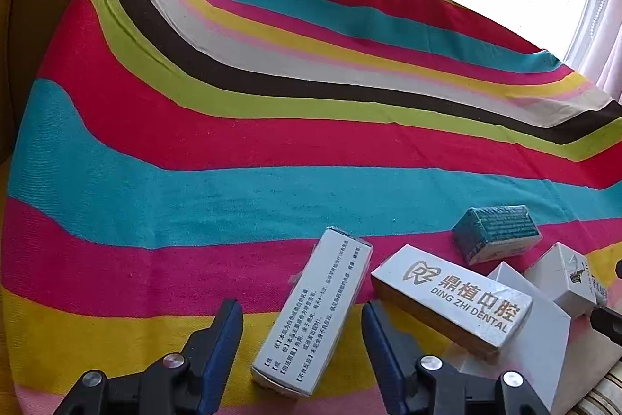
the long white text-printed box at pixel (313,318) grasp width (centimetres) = 2.3
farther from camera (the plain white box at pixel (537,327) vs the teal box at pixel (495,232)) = teal box
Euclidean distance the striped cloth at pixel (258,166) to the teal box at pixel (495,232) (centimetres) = 16.6
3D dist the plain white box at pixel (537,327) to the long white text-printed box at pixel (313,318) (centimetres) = 11.9
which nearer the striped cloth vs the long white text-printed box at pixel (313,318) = long white text-printed box
